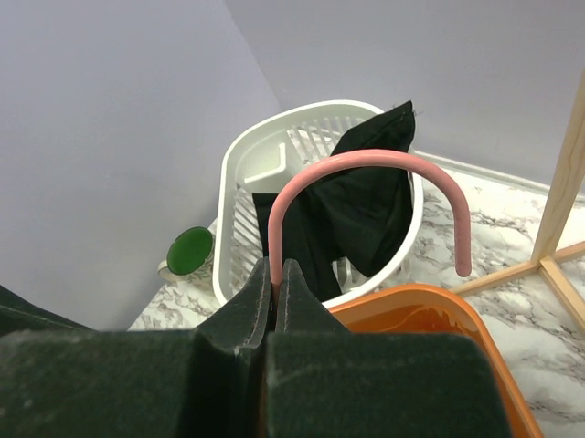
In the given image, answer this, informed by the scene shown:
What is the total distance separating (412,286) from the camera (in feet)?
1.362

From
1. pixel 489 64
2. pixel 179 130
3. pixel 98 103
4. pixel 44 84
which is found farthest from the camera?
pixel 179 130

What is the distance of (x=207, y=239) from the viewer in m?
0.684

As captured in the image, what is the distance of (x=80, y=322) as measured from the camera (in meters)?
0.718

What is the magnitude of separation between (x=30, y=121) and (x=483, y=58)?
0.677m

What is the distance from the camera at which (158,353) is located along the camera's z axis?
3.3 centimetres

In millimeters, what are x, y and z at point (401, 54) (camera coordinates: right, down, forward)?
(169, -265, 565)

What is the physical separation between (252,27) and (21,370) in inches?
31.92

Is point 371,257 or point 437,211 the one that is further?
point 437,211

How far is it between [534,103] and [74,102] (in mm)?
705

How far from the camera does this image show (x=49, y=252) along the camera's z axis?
2.076ft

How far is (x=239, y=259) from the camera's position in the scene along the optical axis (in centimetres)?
62.4

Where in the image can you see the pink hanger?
[367, 159]

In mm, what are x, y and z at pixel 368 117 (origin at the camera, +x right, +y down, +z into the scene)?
(128, -180, 622)

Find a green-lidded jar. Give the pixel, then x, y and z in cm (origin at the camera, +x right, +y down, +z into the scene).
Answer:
(189, 251), at (-20.4, 5.9, 69.5)

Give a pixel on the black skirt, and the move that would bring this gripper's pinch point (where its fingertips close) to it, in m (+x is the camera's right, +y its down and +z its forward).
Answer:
(366, 210), offset (0.117, -0.036, 0.413)

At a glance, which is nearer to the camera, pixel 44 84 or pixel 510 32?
pixel 510 32

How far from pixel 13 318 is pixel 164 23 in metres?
0.618

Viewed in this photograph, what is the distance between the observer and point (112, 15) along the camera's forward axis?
0.583 metres

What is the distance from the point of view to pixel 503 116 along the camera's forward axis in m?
0.545

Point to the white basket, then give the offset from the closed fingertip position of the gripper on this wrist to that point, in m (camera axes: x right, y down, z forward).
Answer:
(239,160), offset (-0.103, -0.141, 0.565)
